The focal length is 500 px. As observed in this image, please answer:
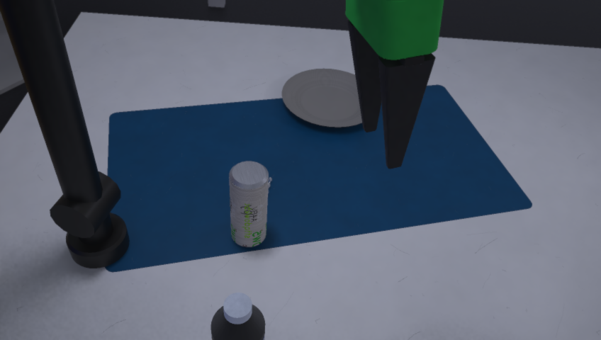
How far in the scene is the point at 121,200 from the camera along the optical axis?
2.632ft

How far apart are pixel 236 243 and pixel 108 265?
7.15 inches

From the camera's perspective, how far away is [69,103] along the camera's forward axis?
0.54 meters

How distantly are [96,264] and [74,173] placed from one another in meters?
0.16

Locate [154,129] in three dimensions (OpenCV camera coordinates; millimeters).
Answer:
(-268, -74, 929)

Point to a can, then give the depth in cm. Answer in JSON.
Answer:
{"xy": [249, 202], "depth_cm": 68.1}

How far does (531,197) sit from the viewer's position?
0.88m

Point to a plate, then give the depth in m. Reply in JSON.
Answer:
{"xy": [324, 97], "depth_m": 1.035}

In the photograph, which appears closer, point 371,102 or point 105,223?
point 371,102

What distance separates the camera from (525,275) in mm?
756

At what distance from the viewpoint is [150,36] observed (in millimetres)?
1162

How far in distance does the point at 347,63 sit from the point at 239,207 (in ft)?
1.87

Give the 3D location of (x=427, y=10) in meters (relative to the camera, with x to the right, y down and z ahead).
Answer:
(0.086, -0.108, 0.343)

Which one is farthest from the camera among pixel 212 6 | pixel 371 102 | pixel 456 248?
pixel 212 6

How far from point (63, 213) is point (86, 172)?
0.240 feet

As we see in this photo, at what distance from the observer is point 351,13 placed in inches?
16.01

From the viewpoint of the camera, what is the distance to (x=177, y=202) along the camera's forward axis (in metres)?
0.81

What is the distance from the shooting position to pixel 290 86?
1032 millimetres

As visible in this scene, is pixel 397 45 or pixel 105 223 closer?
pixel 397 45
